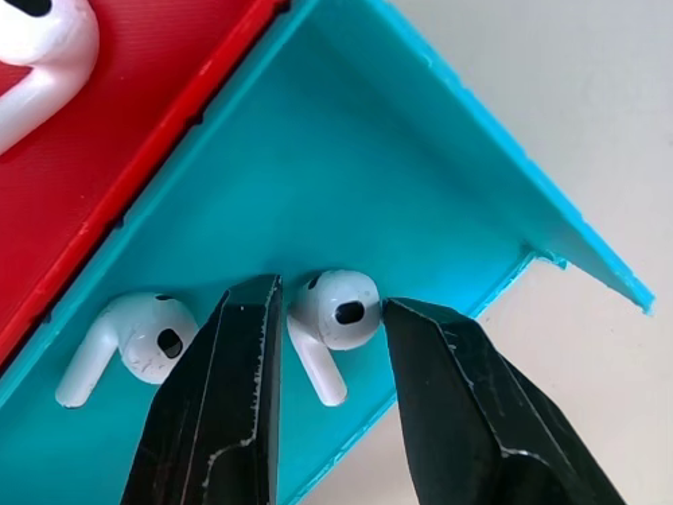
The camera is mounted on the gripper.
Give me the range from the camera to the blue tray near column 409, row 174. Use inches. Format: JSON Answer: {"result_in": 4.1}
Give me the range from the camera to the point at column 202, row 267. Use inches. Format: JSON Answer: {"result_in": 3.9}
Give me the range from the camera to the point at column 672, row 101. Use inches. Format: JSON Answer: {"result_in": 4.5}
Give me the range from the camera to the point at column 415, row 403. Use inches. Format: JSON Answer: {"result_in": 3.3}
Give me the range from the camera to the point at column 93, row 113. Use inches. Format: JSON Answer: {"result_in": 3.4}
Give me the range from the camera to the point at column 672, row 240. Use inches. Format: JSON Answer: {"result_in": 5.0}
